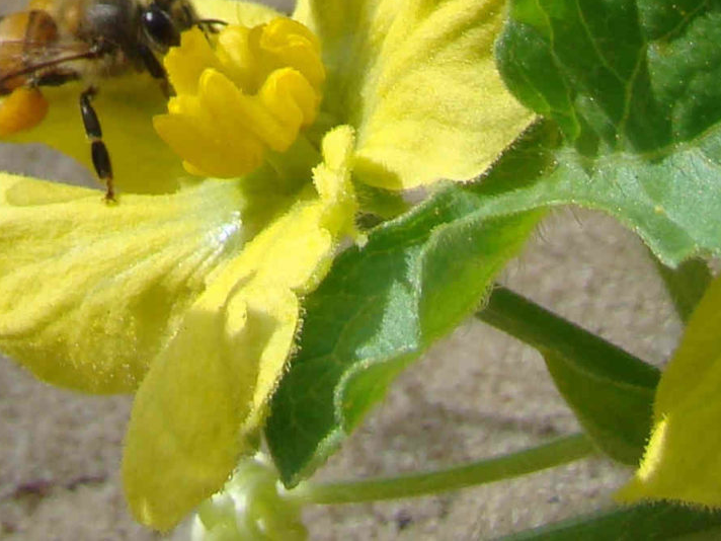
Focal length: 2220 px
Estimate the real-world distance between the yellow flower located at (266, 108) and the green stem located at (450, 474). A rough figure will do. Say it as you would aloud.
two centimetres
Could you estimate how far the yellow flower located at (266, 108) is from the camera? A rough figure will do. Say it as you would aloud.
nine centimetres
